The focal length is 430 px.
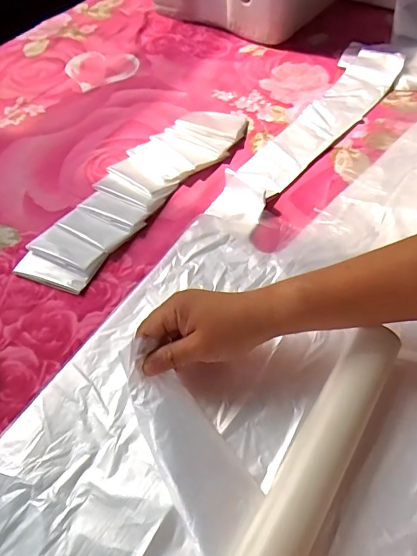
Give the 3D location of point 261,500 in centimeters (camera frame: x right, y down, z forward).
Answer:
(3.8, 16.1, 31.0)

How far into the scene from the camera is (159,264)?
0.447 m

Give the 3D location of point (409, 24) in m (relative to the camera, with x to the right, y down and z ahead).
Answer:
(0.296, -0.374, 0.644)

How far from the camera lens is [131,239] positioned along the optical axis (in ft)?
1.552

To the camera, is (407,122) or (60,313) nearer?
(60,313)

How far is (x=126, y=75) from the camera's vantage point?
667 millimetres

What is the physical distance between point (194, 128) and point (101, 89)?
0.644 ft

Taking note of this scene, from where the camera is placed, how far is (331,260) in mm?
443

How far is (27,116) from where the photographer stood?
626mm

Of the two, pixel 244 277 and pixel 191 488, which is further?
pixel 244 277

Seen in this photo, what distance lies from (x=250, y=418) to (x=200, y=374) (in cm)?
5.4

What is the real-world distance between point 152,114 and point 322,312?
16.09 inches

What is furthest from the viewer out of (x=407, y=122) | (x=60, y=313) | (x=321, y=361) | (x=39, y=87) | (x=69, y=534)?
(x=39, y=87)

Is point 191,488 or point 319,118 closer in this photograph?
point 191,488

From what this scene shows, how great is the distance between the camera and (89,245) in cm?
45.9

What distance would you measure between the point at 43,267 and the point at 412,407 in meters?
0.371

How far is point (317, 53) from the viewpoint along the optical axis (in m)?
0.675

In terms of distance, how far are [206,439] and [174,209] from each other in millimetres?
267

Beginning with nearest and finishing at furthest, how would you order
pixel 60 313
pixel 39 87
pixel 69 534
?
1. pixel 69 534
2. pixel 60 313
3. pixel 39 87

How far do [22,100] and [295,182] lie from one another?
430 millimetres

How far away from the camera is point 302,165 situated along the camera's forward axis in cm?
52.8

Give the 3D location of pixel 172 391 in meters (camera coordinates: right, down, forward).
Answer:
(-0.029, 0.092, 0.344)

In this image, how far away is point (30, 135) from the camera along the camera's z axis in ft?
1.947
